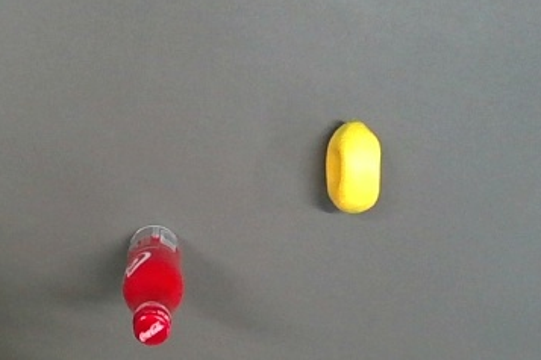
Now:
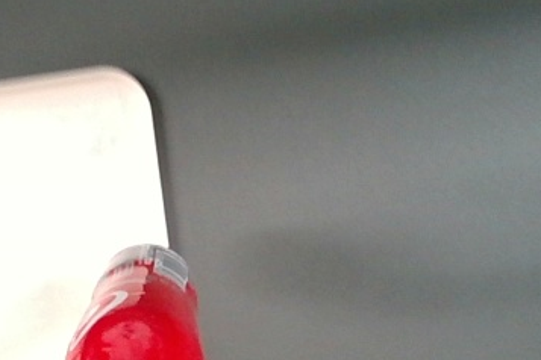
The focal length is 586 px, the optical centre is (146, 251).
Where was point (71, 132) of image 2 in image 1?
out of view
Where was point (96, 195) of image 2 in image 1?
out of view
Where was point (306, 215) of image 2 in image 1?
out of view
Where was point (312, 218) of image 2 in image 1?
out of view
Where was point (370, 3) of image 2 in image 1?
out of view
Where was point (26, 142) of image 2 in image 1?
out of view
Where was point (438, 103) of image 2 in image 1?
out of view
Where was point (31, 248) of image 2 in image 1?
out of view
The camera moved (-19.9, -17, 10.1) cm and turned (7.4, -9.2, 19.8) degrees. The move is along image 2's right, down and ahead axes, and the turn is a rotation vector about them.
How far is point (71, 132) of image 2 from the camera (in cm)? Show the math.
In image 1: out of view, so can't triangulate
Depth by eye ≈ 44.8 cm
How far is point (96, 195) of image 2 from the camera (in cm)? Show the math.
In image 1: out of view, so can't triangulate
Depth by eye ≈ 45.7 cm
